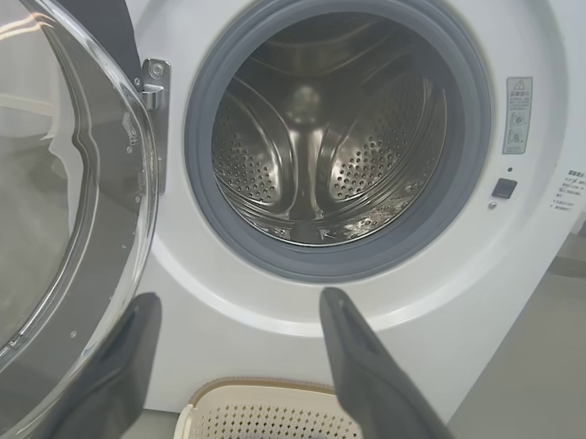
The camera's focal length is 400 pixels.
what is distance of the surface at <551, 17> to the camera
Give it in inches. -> 15.2 inches
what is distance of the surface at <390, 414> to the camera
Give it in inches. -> 3.0 inches
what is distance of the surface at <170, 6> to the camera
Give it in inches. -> 14.3 inches
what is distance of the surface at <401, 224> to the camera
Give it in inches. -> 19.8 inches
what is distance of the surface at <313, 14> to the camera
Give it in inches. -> 15.0 inches
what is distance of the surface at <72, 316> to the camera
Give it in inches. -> 12.6 inches
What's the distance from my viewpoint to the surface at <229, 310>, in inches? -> 20.6 inches
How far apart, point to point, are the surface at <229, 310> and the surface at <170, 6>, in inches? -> 13.8 inches
